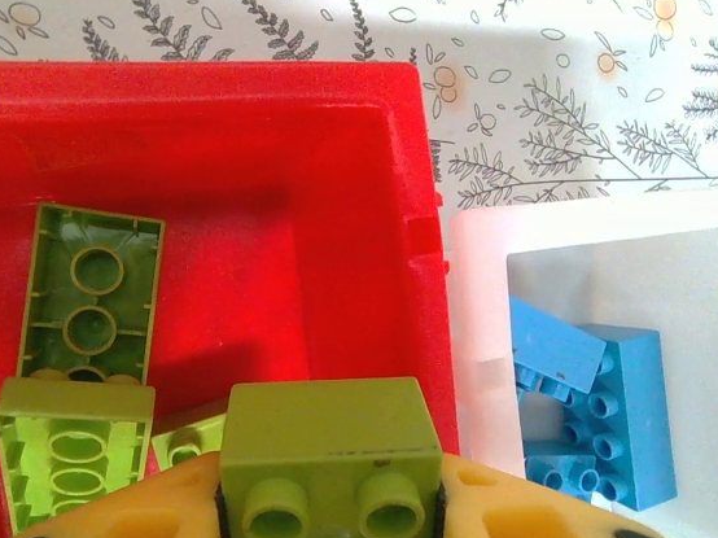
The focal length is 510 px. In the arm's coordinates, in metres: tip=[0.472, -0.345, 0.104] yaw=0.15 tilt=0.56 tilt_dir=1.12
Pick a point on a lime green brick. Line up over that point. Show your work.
Lime green brick: pixel (329, 432)
Where the gripper would land: (330, 479)
Offset right in the picture: about -0.005 m
Offset up in the picture: about 0.013 m
Picture right, in the arm's axes = (cos(yaw), sin(yaw)) = (cos(0.15), sin(0.15)) = (0.989, 0.149)
Picture up, in the arm's axes = (-sin(yaw), cos(yaw)) = (-0.149, 0.989)
Move = offset right * picture right + offset up * picture up = -0.005 * (0.989, 0.149) + 0.013 * (-0.149, 0.989) = (-0.007, 0.012) m
Goal = tip + move = (0.472, -0.345) + (-0.007, 0.012) = (0.465, -0.333) m
Distance to move = sqrt((-0.007)^2 + 0.012^2) = 0.014 m
Lined up already (within 0.02 m)? 0.014 < 0.02, so yes
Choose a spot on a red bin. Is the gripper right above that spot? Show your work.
Red bin: pixel (161, 126)
Where the gripper would land: (330, 479)
Offset right in the picture: about -0.028 m
Offset up in the picture: about 0.066 m
Picture right, in the arm's axes = (cos(yaw), sin(yaw)) = (cos(0.15), sin(0.15)) = (0.989, 0.149)
Picture up, in the arm's axes = (-sin(yaw), cos(yaw)) = (-0.149, 0.989)
Move = offset right * picture right + offset up * picture up = -0.028 * (0.989, 0.149) + 0.066 * (-0.149, 0.989) = (-0.038, 0.061) m
Goal = tip + move = (0.472, -0.345) + (-0.038, 0.061) = (0.434, -0.284) m
Distance to move = sqrt((-0.038)^2 + 0.061^2) = 0.072 m
Lined up (within 0.02 m)? 0.072 >= 0.02, so no
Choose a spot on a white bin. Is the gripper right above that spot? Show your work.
White bin: pixel (524, 224)
Where the gripper would land: (330, 479)
Offset right in the picture: about 0.046 m
Offset up in the picture: about 0.049 m
Picture right, in the arm's axes = (cos(yaw), sin(yaw)) = (cos(0.15), sin(0.15)) = (0.989, 0.149)
Picture up, in the arm's axes = (-sin(yaw), cos(yaw)) = (-0.149, 0.989)
Move = offset right * picture right + offset up * picture up = 0.046 * (0.989, 0.149) + 0.049 * (-0.149, 0.989) = (0.038, 0.055) m
Goal = tip + move = (0.472, -0.345) + (0.038, 0.055) = (0.510, -0.290) m
Distance to move = sqrt(0.038^2 + 0.055^2) = 0.067 m
Lined up (within 0.02 m)? 0.067 >= 0.02, so no
